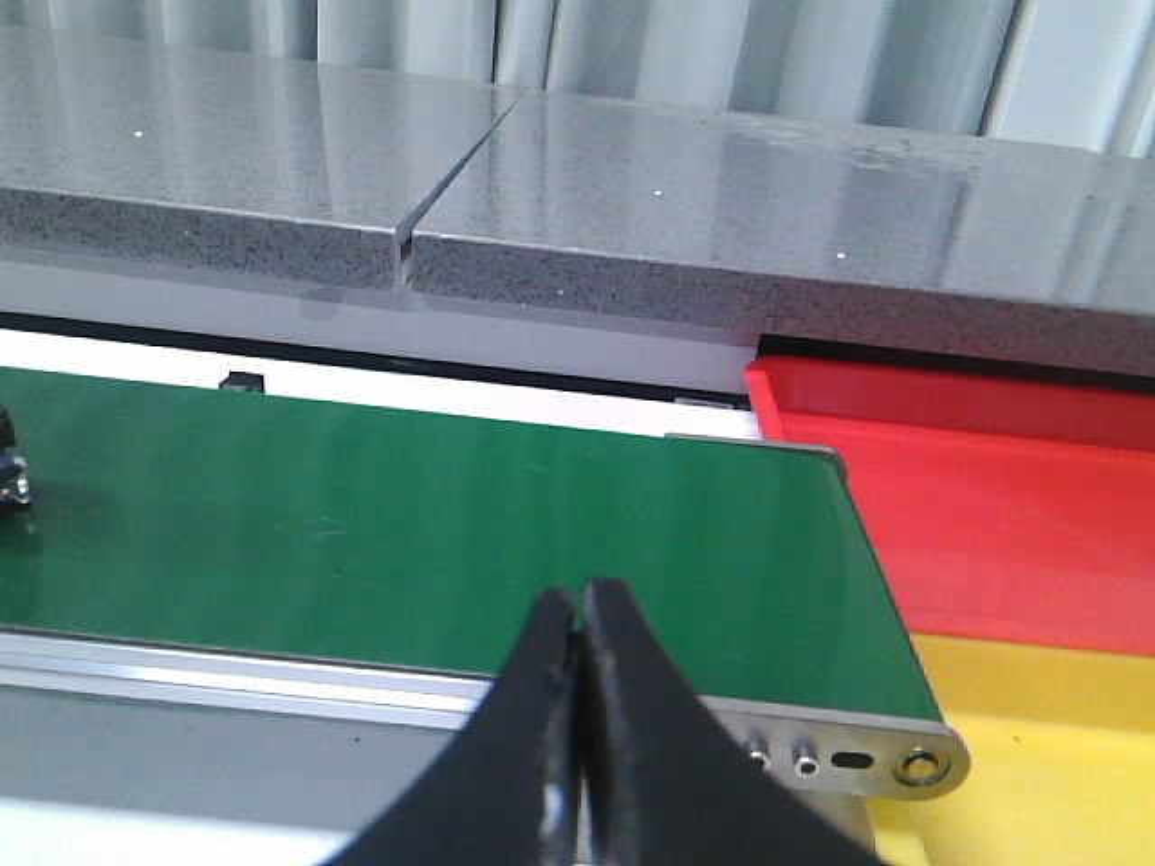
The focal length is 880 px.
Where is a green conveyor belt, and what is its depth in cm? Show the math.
Position in the image: (199, 518)
Opposite edges: (36, 501), (885, 588)
Size in pixels = sqrt((885 - 36)^2 + (588 - 501)^2) = 853 px
Actual size: about 28.2 cm
Distance from the camera = focal length * actual size / size in pixels = 880 * 28.2 / 853 = 29.1 cm
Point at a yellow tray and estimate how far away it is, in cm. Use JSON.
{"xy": [1056, 722], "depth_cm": 32.9}
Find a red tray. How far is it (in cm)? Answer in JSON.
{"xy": [1004, 491], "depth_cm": 48.9}
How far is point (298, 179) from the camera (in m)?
0.573
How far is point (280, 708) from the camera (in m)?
0.247
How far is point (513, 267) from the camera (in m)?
0.511
